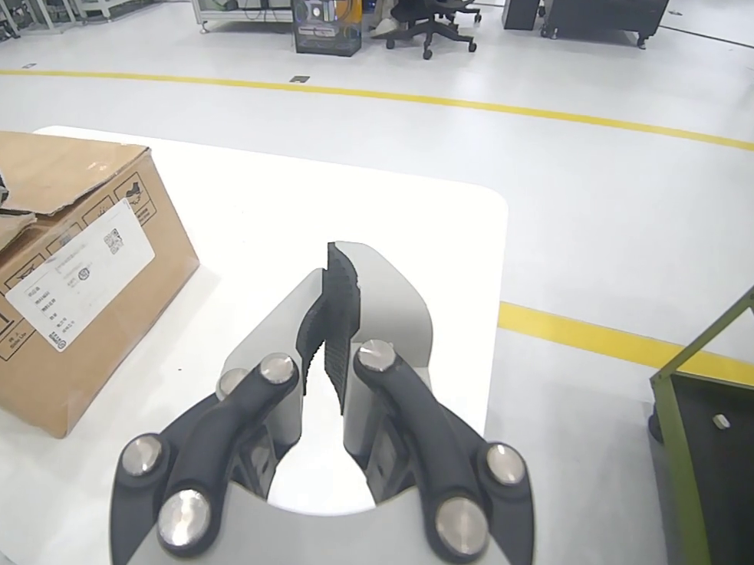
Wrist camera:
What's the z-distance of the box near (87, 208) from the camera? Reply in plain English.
The depth at the box near (87, 208) is 31.2 centimetres.

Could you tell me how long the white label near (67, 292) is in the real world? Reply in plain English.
Along its longest axis, the white label near (67, 292) measures 12.6 centimetres.

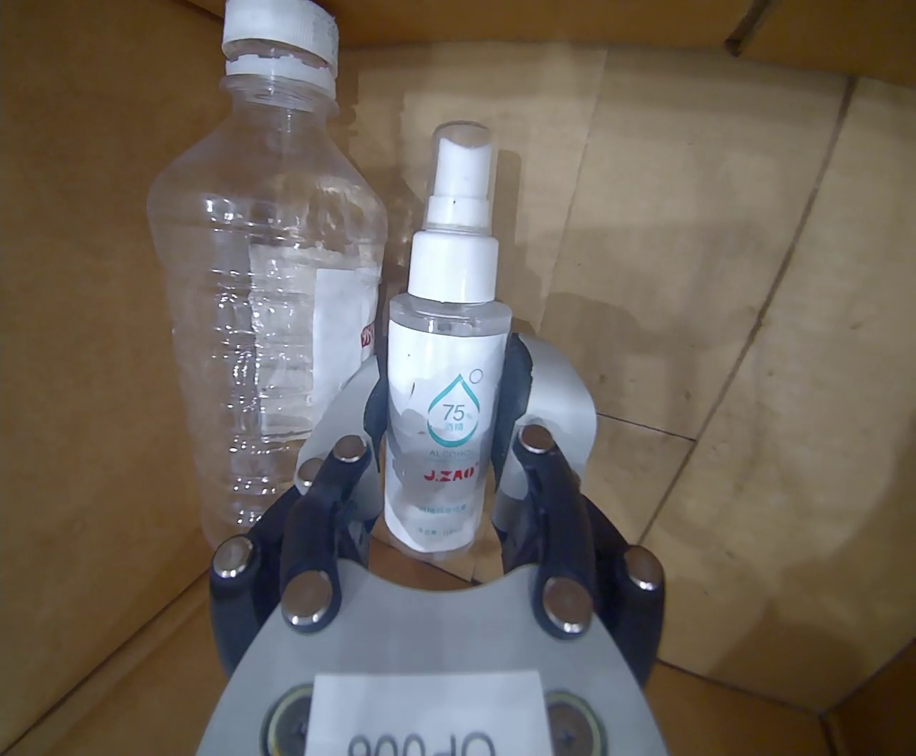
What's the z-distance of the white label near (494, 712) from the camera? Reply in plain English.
The depth at the white label near (494, 712) is 4.4 centimetres.

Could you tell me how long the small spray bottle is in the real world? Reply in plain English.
Along its longest axis, the small spray bottle measures 13.7 centimetres.

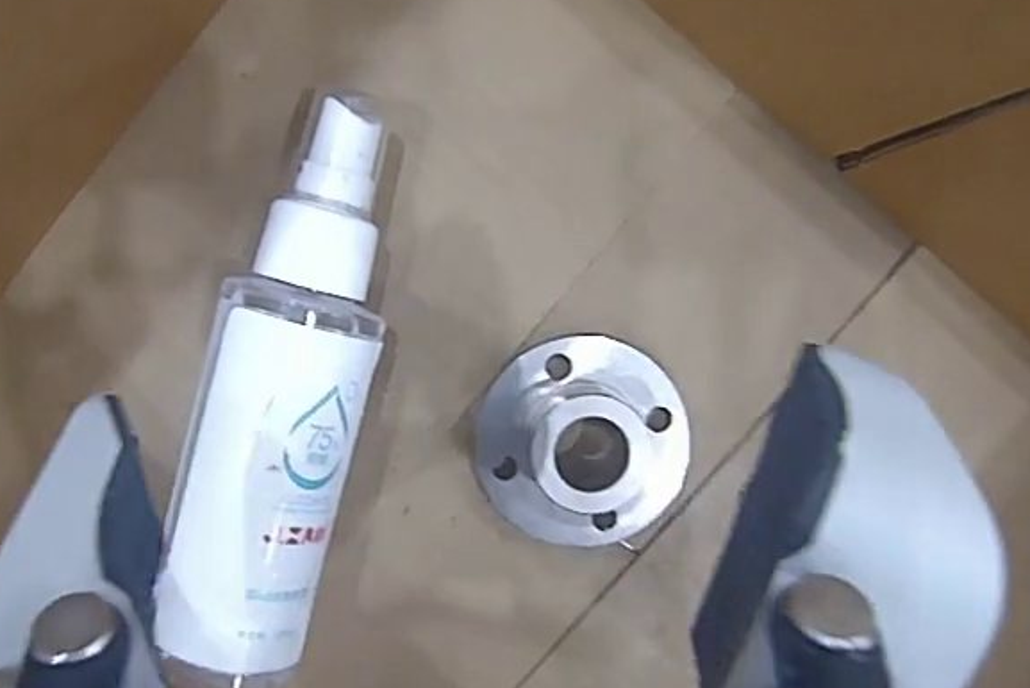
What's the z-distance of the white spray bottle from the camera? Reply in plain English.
The depth at the white spray bottle is 18.2 centimetres.

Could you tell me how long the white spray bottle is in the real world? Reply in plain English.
Along its longest axis, the white spray bottle measures 13.5 centimetres.

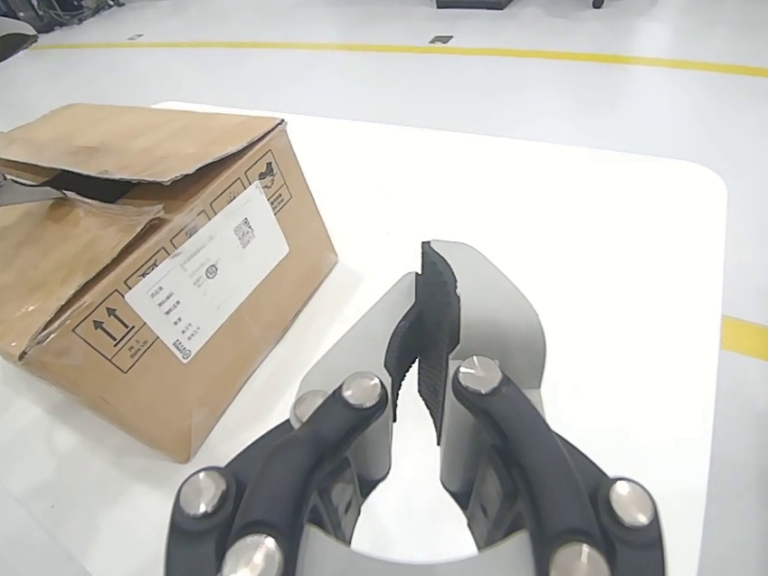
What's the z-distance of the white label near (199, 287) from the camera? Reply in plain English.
The depth at the white label near (199, 287) is 31.6 centimetres.

